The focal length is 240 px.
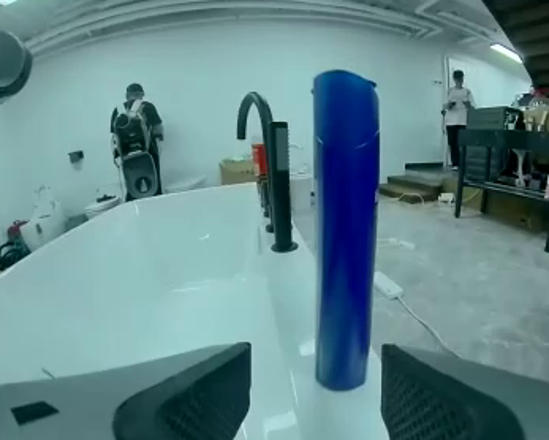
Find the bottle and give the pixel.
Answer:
[345, 230]

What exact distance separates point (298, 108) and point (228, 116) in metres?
0.92

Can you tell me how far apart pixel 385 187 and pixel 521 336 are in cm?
285.1

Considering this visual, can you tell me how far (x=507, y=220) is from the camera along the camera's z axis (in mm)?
1657

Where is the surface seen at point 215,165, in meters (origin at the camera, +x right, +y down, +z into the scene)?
(-0.770, -0.708, 3.093)

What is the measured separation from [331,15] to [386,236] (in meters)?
3.01

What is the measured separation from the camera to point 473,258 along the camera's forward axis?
3.915ft

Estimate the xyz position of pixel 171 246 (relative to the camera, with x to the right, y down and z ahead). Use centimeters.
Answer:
(-50.8, 12.5, 115.3)

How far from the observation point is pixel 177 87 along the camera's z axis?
9.051 ft

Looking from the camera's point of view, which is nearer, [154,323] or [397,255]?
[154,323]

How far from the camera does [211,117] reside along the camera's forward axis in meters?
2.93

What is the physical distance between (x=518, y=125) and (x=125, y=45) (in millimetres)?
4468

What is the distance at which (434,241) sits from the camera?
152.6 centimetres

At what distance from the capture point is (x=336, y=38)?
281.3cm

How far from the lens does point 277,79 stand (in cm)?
290.3

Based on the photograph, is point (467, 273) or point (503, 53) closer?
point (467, 273)

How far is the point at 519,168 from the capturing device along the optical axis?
4.542 feet

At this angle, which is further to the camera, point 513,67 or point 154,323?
point 513,67
